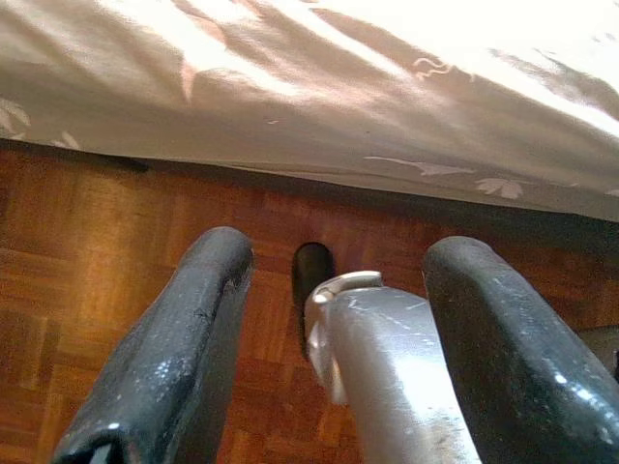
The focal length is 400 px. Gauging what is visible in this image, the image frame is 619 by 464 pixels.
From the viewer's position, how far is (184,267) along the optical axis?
78 mm

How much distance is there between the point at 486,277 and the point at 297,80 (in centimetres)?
20.7

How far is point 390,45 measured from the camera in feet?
0.763

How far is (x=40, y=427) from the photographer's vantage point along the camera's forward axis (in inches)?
26.51

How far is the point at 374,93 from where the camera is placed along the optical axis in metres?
0.244

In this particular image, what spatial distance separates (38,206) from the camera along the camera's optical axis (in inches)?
25.91

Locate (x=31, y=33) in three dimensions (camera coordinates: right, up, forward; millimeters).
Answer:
(-181, 129, 246)

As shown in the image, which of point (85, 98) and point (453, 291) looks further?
point (85, 98)

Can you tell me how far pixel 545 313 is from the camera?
6.4 cm

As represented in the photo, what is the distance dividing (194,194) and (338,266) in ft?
0.904

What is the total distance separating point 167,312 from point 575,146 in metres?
0.286

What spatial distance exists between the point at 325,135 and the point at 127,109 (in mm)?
142

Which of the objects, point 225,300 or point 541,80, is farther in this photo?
point 541,80

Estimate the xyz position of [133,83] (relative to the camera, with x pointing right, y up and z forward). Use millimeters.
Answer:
(-119, 100, 256)

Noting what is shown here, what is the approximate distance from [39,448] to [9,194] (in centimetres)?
44.6

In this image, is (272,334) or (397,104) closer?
(397,104)

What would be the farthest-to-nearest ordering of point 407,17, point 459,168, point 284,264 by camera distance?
point 284,264, point 459,168, point 407,17

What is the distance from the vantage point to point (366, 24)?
231mm

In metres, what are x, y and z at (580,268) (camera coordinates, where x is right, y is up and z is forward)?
(0.477, -0.062, 0.679)

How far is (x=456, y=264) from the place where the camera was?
0.282 feet

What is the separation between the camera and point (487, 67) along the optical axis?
0.760 feet

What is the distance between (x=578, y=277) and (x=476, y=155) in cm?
56.4

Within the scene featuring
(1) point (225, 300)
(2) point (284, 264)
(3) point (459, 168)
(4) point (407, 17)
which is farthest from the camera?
(2) point (284, 264)
